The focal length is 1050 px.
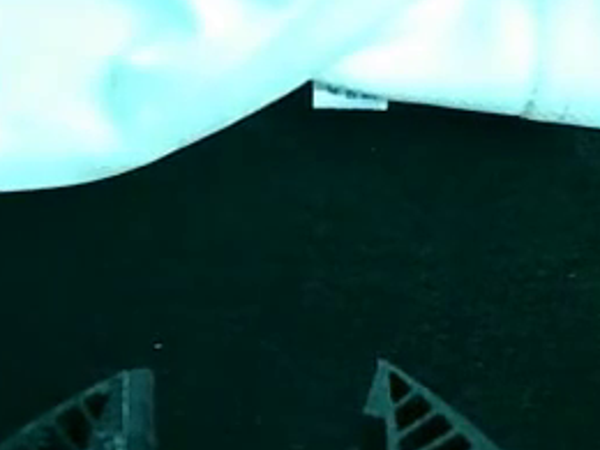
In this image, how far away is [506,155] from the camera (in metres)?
0.20

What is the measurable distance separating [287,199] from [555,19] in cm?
5.7

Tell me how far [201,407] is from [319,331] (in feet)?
0.09

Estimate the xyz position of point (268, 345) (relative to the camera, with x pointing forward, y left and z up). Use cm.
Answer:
(20.8, 0.6, -2.4)

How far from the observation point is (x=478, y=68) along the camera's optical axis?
0.18m

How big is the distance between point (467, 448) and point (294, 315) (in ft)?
0.31

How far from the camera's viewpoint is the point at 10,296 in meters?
0.20

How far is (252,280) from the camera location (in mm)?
204

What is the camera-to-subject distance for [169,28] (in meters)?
0.17

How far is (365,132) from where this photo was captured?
0.647ft

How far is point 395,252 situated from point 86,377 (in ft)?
0.22

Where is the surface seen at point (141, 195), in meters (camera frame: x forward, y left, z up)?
(0.197, 0.030, 0.006)

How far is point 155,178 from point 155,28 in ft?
0.11

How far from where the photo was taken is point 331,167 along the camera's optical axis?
199mm

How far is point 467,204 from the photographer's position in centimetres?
20.3

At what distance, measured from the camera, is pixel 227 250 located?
0.20 m

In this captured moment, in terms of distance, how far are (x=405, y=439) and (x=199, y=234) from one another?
91mm

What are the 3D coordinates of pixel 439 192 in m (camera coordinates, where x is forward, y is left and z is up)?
(0.202, -0.026, 0.006)
